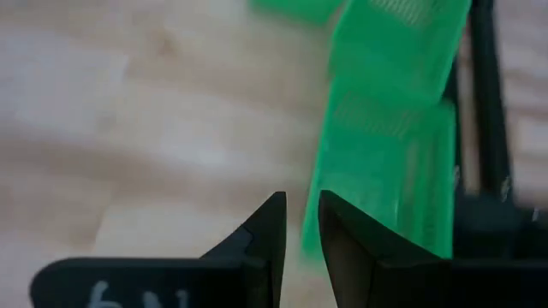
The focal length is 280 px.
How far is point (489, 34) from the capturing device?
30.7 cm

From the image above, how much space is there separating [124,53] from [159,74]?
0.042m

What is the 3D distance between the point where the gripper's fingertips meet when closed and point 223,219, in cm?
14.8

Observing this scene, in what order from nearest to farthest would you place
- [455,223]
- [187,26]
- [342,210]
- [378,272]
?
1. [378,272]
2. [342,210]
3. [455,223]
4. [187,26]

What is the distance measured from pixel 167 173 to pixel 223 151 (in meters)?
0.053

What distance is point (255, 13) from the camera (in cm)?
31.4

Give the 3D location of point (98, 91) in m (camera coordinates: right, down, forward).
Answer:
(-0.168, -0.060, 0.258)

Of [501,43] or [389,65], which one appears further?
[501,43]

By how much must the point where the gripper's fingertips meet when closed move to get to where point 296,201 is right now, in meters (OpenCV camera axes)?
(0.007, 0.024, 0.146)

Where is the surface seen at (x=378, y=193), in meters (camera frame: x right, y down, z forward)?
(0.097, 0.037, 0.263)

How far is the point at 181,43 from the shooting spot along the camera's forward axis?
0.287 m

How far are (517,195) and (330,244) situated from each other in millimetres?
308

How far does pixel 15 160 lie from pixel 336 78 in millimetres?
279

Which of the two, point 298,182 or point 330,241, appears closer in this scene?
point 330,241

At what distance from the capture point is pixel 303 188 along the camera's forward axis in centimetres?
26.0

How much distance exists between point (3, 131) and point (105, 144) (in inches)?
3.26

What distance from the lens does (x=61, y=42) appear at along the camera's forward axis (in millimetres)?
268

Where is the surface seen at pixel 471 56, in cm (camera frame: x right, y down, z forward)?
(22.2, -11.3, 31.3)

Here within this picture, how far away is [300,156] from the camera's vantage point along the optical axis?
10.61 inches

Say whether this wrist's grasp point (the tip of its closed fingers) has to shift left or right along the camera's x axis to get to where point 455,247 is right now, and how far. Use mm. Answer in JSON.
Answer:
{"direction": "right", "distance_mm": 140}

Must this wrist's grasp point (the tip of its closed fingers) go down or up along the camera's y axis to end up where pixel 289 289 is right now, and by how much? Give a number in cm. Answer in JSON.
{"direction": "down", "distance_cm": 9.4}

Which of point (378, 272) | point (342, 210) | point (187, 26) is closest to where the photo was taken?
point (378, 272)

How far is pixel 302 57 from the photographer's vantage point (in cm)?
30.5

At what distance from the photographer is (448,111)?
254 mm

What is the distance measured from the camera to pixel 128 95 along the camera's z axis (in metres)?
0.262

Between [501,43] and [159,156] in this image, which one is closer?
[159,156]

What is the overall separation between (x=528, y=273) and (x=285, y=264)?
0.219 meters
